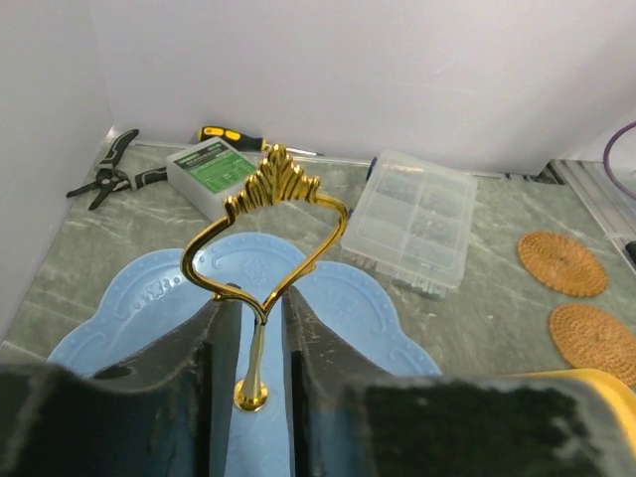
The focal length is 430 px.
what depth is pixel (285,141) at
~68.1 cm

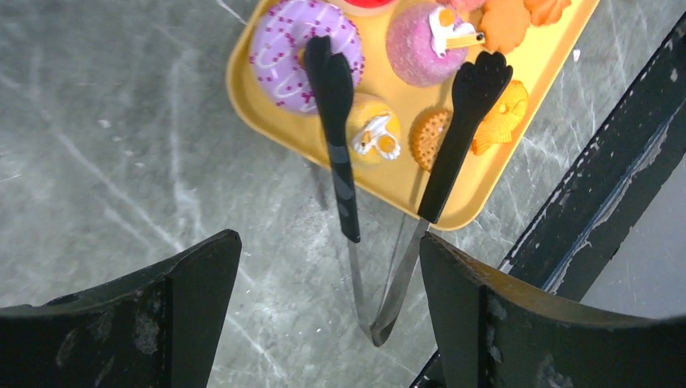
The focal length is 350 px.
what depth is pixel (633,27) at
~31.6 cm

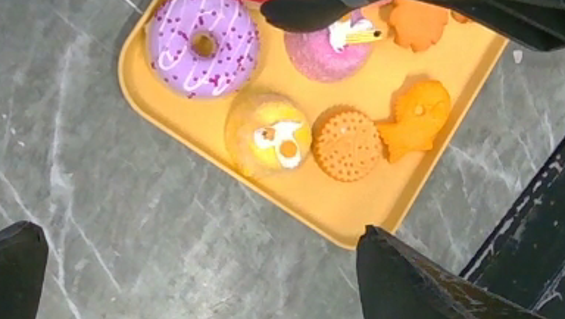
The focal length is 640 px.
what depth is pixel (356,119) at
~43.4 cm

